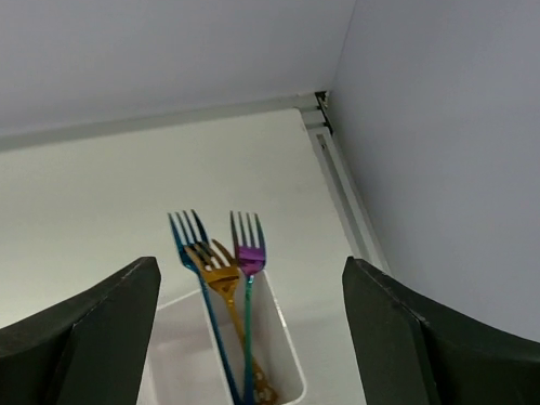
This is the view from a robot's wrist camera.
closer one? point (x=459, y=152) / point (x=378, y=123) point (x=459, y=152)
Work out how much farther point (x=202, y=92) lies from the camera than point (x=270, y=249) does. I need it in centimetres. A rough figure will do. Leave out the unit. 8
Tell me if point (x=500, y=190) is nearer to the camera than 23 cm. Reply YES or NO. NO.
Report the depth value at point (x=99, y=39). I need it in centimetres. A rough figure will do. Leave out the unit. 43
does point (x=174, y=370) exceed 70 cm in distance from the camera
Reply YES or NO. NO.
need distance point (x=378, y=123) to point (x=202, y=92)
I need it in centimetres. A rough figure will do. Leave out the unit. 22
